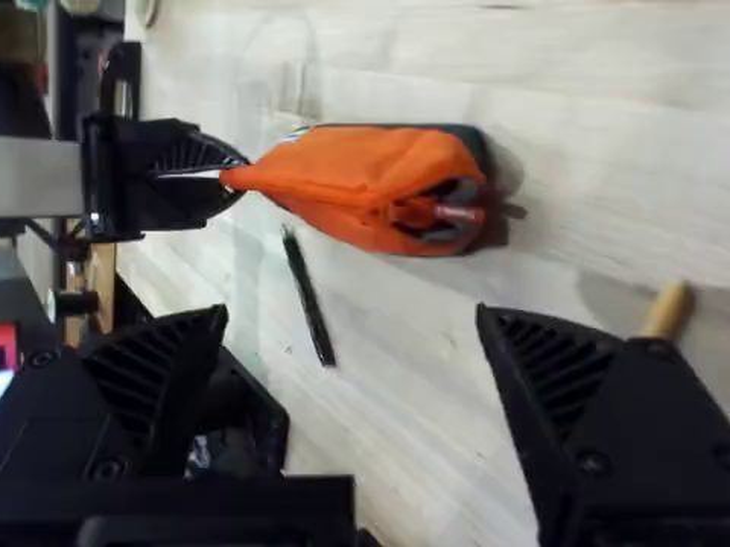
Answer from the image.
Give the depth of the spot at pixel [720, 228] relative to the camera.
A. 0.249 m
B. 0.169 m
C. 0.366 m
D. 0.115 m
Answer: A
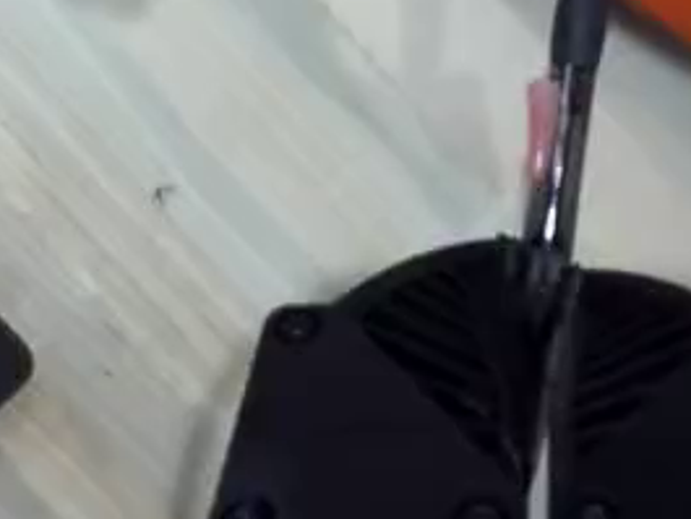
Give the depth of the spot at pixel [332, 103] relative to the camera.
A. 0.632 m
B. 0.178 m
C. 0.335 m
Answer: C
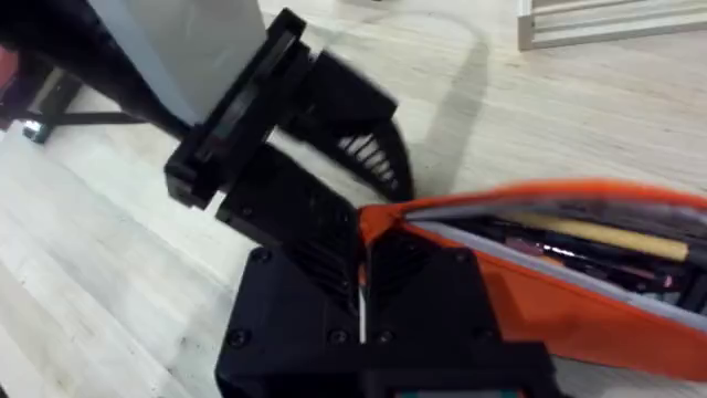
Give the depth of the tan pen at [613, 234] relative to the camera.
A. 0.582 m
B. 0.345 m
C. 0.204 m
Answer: C
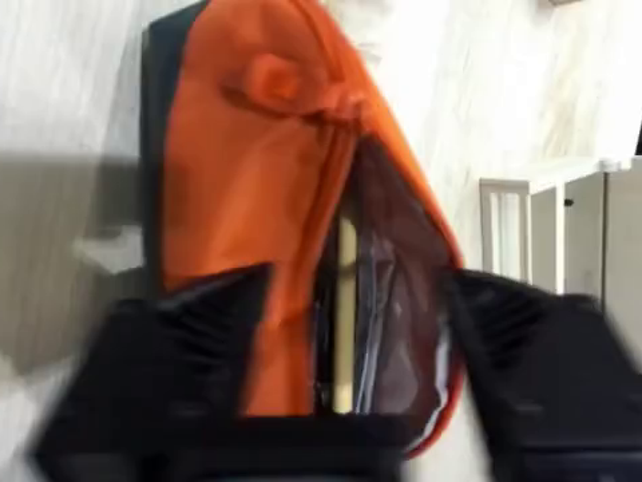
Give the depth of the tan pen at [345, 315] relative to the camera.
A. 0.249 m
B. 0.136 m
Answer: A
